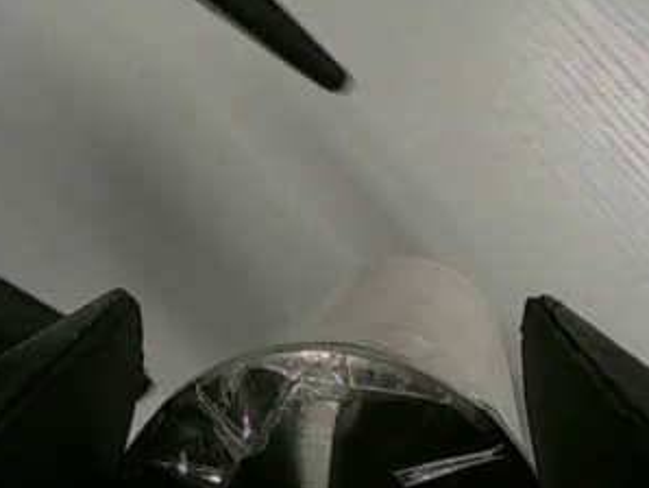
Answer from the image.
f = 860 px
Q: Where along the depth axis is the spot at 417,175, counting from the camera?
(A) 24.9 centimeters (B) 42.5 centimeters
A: B
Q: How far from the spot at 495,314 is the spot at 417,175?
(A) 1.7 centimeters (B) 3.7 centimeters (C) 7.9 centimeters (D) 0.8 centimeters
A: C
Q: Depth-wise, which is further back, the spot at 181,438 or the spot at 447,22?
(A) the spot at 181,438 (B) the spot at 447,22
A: B
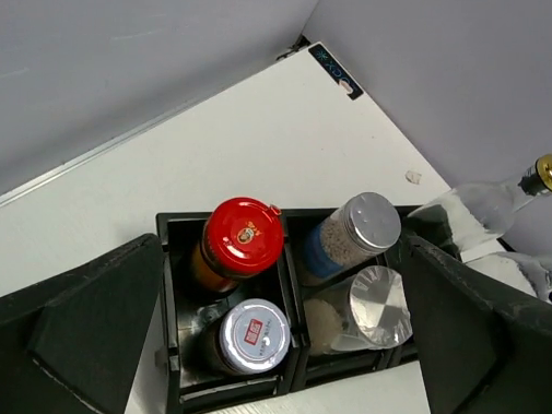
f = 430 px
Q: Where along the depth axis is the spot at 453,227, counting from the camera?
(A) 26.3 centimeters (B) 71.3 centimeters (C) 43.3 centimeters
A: C
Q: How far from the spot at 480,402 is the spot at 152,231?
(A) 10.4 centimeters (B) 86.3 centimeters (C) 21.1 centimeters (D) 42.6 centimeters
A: D
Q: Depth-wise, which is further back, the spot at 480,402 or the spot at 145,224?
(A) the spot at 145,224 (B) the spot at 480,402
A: A
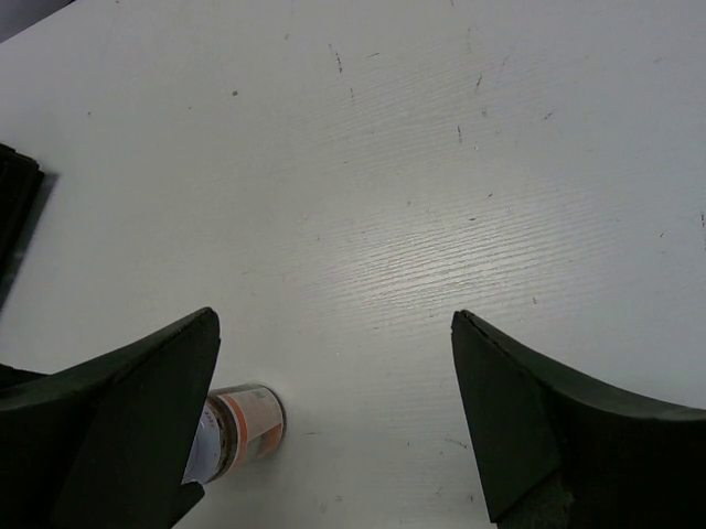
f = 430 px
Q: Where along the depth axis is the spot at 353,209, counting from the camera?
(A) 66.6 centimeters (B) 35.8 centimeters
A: B
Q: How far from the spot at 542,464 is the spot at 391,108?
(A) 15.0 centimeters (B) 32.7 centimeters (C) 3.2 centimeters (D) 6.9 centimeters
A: B
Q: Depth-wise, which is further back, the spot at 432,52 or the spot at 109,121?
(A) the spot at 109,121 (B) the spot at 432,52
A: A
